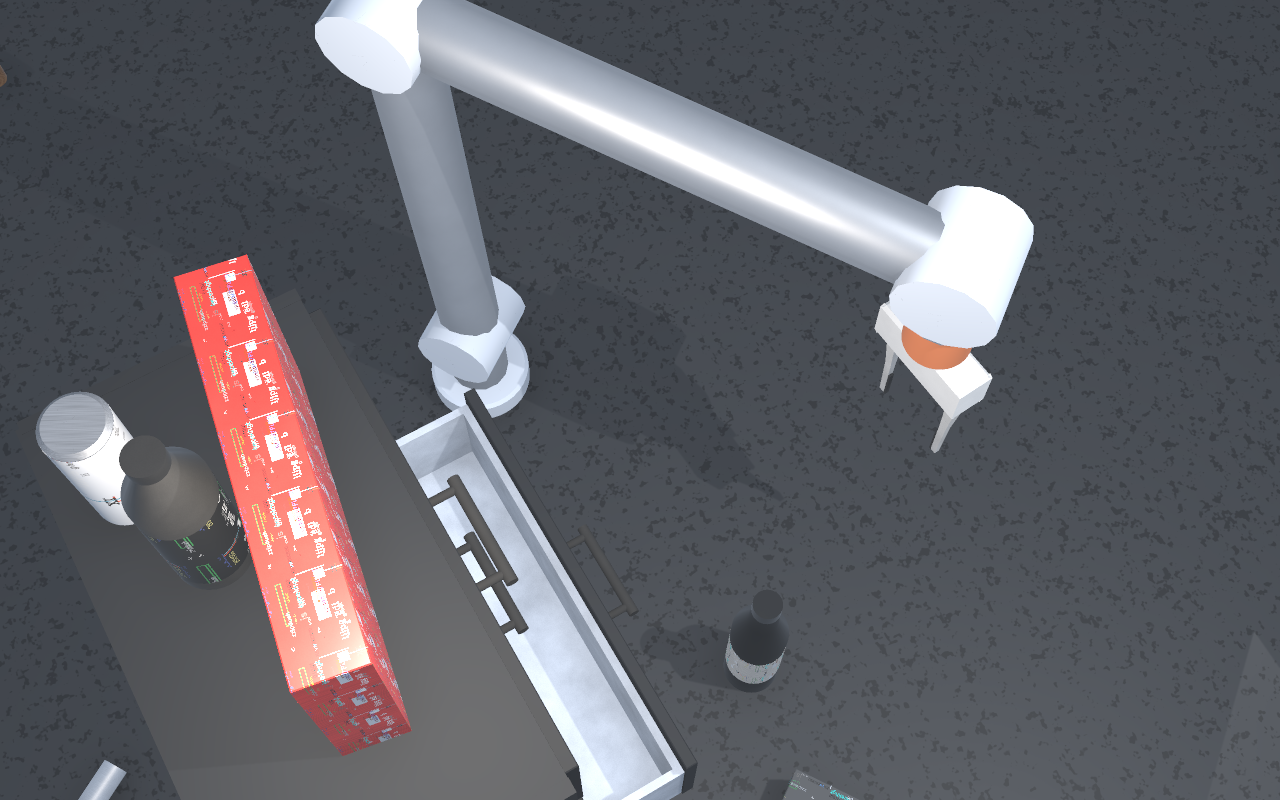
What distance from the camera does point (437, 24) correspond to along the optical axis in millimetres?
1186

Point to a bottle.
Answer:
(756, 643)

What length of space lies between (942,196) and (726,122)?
182mm

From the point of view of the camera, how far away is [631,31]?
204.5 centimetres

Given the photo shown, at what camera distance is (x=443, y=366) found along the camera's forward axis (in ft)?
5.615

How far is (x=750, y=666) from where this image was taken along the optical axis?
1565 millimetres

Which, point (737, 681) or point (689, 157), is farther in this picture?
point (737, 681)

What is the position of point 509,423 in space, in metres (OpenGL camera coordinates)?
(-0.156, -0.028, -1.797)

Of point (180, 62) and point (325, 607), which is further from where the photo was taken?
point (180, 62)

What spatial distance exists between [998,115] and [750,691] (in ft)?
2.795

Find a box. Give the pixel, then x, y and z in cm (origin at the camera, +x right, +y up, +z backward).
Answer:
(290, 510), at (-22.2, -7.0, -95.2)

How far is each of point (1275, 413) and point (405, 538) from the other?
116.1 cm

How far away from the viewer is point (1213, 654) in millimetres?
1683

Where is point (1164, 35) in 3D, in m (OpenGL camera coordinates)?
(0.716, 0.498, -2.048)

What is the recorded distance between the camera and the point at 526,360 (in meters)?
1.796

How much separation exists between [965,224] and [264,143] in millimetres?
1111

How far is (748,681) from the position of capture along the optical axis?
161.9 centimetres

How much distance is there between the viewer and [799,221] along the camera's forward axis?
3.865ft
